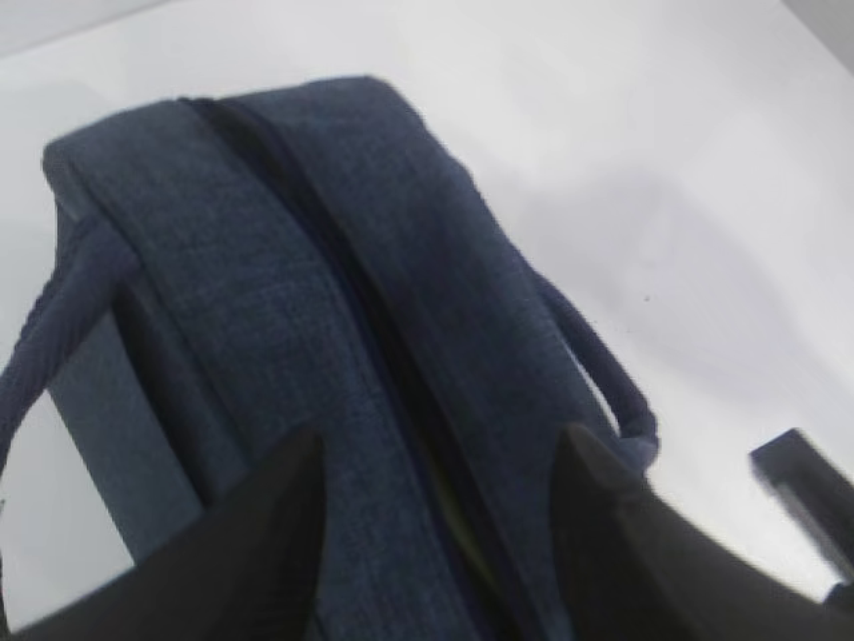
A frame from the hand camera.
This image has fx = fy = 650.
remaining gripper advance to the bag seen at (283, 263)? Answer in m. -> Around 0.056 m to go.
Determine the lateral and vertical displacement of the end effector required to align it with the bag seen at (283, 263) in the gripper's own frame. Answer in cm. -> You'd move 3.9 cm to the left and 2.5 cm up.
